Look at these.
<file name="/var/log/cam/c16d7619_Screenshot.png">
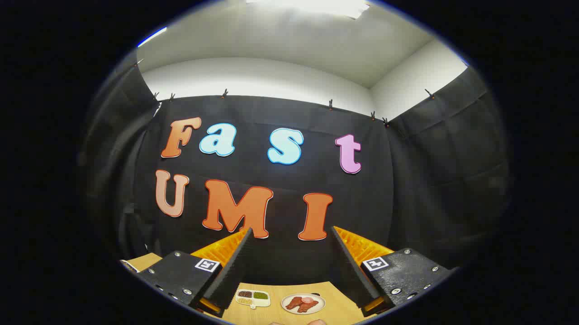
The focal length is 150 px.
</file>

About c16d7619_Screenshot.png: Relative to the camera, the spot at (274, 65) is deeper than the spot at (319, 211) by 1.17 meters.
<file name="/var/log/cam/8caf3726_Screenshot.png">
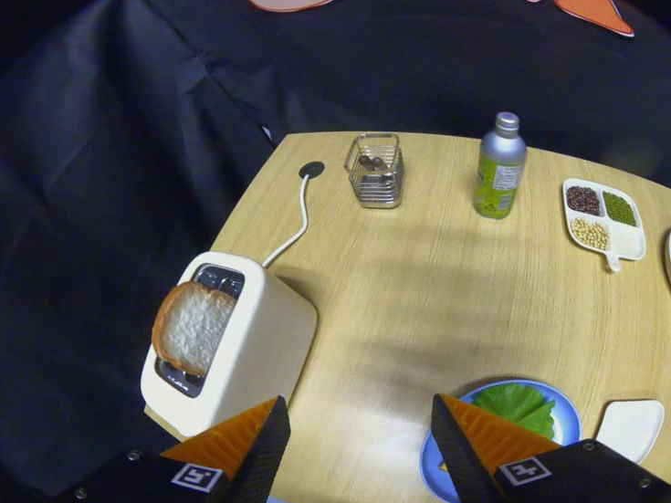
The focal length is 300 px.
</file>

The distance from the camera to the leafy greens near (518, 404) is 0.26 meters.
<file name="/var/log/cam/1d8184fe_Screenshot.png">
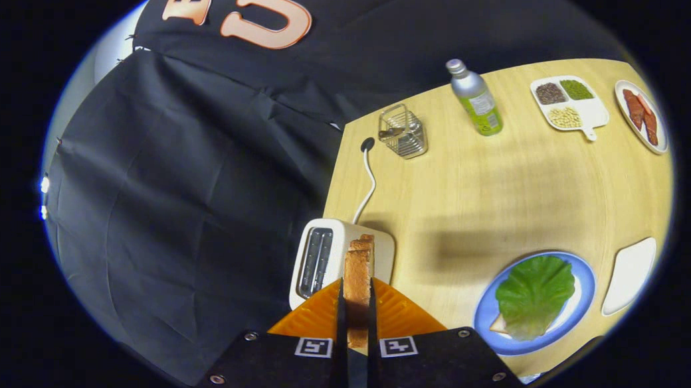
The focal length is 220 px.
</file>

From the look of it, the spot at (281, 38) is 0.52 meters from the camera.
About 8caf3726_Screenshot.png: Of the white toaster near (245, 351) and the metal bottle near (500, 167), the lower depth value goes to the white toaster.
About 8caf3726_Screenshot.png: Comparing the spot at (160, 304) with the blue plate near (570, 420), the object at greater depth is the spot at (160, 304).
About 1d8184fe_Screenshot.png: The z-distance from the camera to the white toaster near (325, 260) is 0.35 meters.
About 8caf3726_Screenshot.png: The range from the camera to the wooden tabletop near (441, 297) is 0.39 meters.
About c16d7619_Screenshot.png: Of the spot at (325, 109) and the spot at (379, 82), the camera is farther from the spot at (379, 82).
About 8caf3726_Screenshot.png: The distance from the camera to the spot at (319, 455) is 0.31 meters.
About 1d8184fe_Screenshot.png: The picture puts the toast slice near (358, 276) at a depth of 0.12 meters.
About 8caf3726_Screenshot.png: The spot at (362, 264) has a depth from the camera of 0.46 meters.
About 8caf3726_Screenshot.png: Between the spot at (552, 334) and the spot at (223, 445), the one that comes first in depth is the spot at (223, 445).
